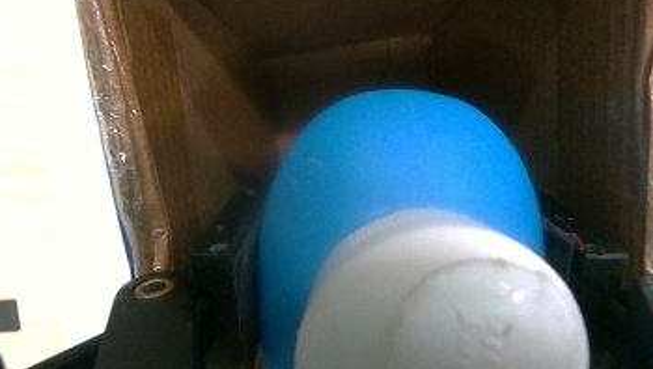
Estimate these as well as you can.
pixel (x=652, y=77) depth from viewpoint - 2.7 in
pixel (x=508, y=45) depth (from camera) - 4.3 in
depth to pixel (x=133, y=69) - 2.9 in
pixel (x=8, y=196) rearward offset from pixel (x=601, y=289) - 7.5 in
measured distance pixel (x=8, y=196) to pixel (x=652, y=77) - 12.5 in
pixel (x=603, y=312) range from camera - 2.7 in
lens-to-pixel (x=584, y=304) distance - 2.7 in
